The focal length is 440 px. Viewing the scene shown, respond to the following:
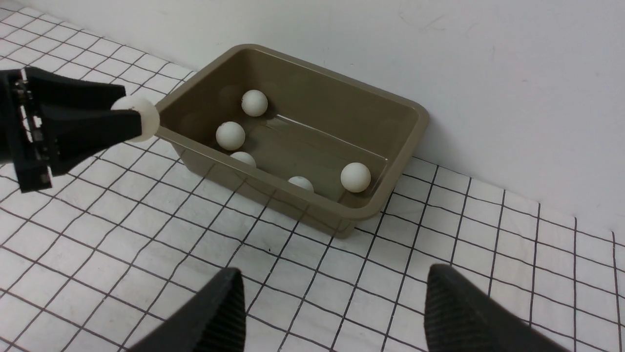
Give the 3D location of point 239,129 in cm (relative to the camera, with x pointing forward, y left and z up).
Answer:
(62.0, 11.6, 7.6)

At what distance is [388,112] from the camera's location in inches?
24.27

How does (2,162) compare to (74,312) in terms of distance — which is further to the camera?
(74,312)

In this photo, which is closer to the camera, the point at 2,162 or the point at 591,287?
the point at 2,162

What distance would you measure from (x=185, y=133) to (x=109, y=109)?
7.71 inches

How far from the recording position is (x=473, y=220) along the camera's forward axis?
0.597 metres

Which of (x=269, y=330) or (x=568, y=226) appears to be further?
(x=568, y=226)

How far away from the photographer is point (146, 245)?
1.752ft

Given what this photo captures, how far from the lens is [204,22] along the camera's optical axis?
0.687 meters

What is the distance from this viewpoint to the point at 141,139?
390mm

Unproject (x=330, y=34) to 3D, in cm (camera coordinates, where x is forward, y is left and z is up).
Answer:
(60.2, -1.2, 20.2)

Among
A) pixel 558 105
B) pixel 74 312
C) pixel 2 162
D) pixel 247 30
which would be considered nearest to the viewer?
pixel 2 162

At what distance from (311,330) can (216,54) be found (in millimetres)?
470

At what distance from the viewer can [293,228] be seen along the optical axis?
56.6 centimetres

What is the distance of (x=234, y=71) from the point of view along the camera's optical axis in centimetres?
65.8

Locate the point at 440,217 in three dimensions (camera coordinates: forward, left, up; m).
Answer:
(0.595, -0.159, -0.045)

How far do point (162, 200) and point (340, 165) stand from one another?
0.815ft

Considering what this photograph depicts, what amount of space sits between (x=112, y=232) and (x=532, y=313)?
0.507 m

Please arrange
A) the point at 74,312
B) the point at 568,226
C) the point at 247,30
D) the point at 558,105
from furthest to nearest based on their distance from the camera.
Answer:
the point at 247,30, the point at 568,226, the point at 558,105, the point at 74,312

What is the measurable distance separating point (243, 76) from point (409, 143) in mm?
283

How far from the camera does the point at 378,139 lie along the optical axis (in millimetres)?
651

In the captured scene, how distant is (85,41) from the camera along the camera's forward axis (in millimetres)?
804

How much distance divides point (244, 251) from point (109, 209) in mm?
186
